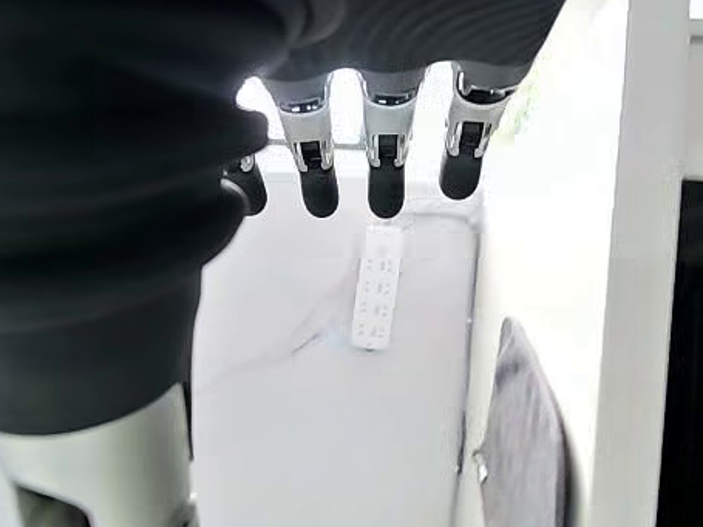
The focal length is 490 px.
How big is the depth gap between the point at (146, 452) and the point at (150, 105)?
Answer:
Roughly 3.2 cm.
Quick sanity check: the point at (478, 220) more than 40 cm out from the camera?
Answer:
Yes.
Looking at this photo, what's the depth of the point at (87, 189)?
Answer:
Roughly 5.2 cm.
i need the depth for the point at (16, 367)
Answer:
Roughly 6.6 cm.
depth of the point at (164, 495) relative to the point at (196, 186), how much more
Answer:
Roughly 2.5 cm.
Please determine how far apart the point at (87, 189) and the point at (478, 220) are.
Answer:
Roughly 85.4 cm.
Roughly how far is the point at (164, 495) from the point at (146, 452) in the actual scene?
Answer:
Roughly 1.3 cm.
